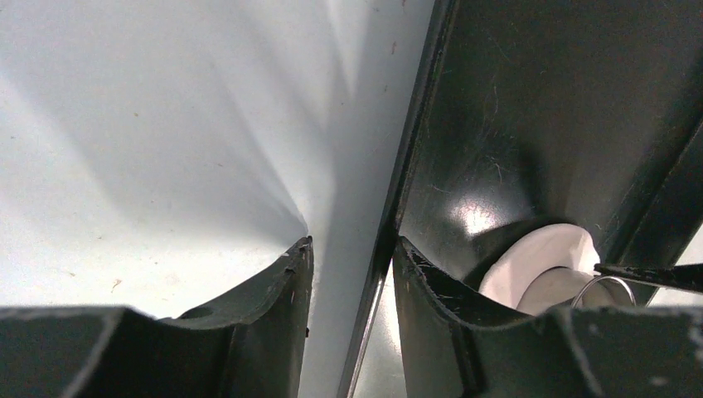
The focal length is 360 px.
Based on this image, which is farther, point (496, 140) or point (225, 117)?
point (496, 140)

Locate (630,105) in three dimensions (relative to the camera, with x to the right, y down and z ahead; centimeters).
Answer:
(15.2, -5.1, 19.3)

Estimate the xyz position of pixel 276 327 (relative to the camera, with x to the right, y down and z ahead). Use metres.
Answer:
(-0.017, 0.029, 0.079)

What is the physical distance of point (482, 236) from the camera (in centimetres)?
19.3

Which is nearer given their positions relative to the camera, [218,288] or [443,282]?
[443,282]

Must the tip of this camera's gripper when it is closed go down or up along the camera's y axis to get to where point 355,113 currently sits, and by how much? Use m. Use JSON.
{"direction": "up", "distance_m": 0.052}

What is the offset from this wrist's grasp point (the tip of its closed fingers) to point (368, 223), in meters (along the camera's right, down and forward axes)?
(0.008, -0.008, 0.011)

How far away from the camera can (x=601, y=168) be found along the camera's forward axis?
0.681ft

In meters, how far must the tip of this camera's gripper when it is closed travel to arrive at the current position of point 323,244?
0.01

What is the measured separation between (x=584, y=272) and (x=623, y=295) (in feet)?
0.12

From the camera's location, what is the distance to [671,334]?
0.108 feet

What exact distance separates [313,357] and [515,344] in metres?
0.16

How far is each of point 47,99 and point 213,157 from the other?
0.152 ft

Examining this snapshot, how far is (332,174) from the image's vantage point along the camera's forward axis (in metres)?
0.14

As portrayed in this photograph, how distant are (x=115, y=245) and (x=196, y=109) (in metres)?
0.06

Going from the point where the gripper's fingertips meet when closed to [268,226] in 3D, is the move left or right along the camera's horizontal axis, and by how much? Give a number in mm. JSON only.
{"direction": "left", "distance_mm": 33}

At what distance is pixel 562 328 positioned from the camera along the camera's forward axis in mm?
33

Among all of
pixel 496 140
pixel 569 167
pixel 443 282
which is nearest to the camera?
pixel 443 282

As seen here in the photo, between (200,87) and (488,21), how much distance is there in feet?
0.36

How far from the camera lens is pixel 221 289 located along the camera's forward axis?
14.7cm

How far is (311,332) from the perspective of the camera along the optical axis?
0.582 feet

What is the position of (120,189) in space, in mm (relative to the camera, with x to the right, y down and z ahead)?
(-76, -3, 116)

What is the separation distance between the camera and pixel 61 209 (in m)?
0.11

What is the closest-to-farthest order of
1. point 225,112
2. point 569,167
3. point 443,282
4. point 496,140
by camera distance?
point 443,282, point 225,112, point 496,140, point 569,167

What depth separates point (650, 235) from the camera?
25.3 cm

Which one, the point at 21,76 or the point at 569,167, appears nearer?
the point at 21,76

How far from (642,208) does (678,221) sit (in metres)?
0.03
